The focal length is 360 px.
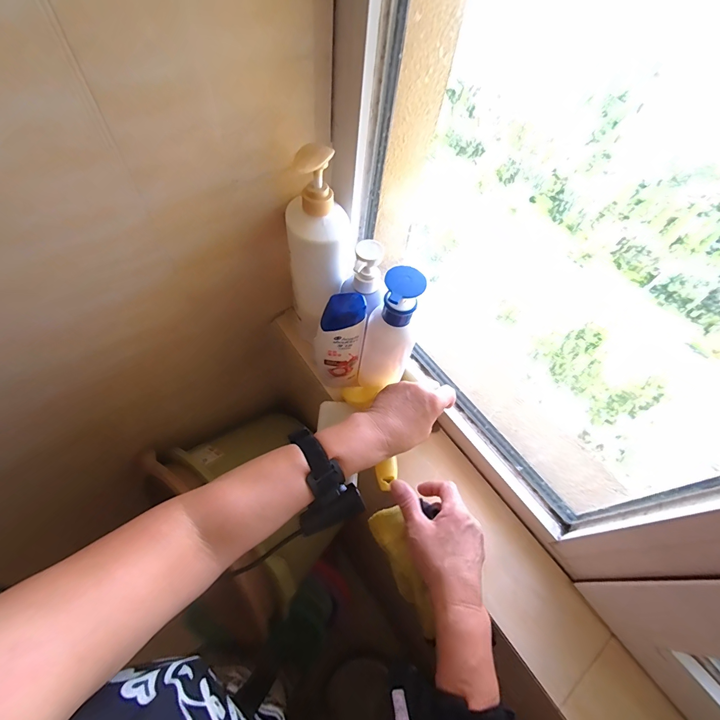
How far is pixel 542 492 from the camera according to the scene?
43.4cm

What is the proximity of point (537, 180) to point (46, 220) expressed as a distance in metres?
0.649

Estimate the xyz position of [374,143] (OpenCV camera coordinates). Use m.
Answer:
(0.016, -0.242, 0.398)

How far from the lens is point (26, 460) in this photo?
0.487m

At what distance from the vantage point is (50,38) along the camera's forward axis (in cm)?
24.2

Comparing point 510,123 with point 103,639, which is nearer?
point 103,639

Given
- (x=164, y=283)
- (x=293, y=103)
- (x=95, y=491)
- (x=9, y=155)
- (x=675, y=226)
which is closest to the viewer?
(x=9, y=155)

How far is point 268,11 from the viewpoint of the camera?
324mm

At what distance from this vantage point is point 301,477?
34.4cm

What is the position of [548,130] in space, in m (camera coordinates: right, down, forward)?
(0.286, -0.349, 0.542)

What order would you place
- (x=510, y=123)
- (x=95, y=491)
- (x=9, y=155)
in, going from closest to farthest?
(x=9, y=155), (x=510, y=123), (x=95, y=491)

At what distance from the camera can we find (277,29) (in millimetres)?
337

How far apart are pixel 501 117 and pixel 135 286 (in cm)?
57.1

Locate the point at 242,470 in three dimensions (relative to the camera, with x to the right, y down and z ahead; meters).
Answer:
(-0.112, 0.105, 0.340)

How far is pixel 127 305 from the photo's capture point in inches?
16.48

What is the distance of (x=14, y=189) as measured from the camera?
286mm

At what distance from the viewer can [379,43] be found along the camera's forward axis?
32.1 centimetres

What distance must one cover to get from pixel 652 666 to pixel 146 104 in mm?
772

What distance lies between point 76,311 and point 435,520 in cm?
44.7

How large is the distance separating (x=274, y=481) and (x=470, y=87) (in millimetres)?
601

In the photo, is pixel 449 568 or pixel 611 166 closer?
pixel 449 568

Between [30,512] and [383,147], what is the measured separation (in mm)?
717

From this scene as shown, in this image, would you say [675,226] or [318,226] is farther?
[675,226]
